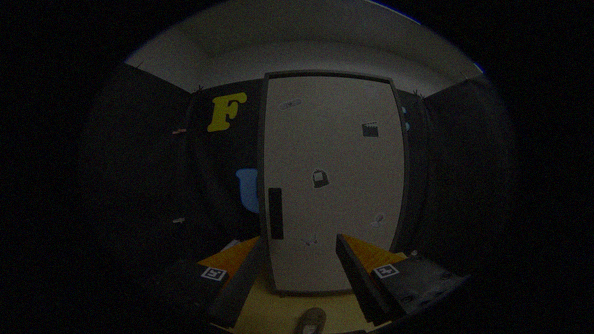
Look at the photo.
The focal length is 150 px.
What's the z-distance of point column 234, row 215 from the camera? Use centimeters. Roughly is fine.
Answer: approximately 81 cm
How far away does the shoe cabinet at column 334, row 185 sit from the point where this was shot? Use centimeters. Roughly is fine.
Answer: approximately 37 cm
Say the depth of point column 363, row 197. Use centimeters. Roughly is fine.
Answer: approximately 37 cm
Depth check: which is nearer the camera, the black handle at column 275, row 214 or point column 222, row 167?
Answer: the black handle at column 275, row 214
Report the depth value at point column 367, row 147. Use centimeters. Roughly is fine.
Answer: approximately 37 cm
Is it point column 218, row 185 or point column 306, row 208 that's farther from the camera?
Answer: point column 218, row 185
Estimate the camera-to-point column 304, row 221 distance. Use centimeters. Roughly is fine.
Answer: approximately 38 cm
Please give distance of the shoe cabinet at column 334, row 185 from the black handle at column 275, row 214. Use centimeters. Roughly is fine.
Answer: approximately 17 cm
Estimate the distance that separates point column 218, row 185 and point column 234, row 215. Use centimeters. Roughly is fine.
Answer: approximately 23 cm
